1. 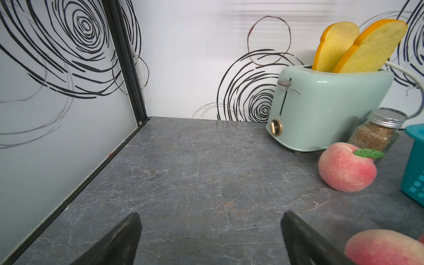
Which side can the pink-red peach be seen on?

Right

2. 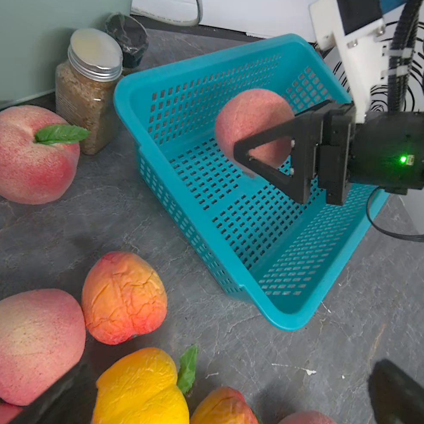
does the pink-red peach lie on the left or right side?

Left

